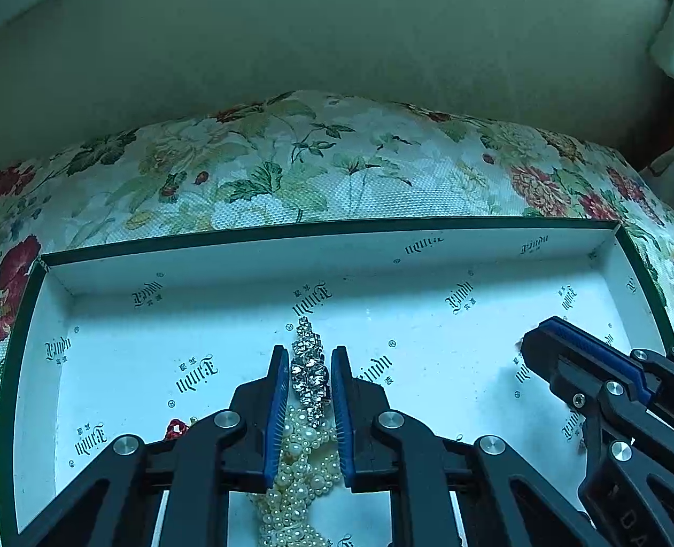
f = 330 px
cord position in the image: Cord not visible.
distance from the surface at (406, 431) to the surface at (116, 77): 34.9 cm.
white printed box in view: Yes.
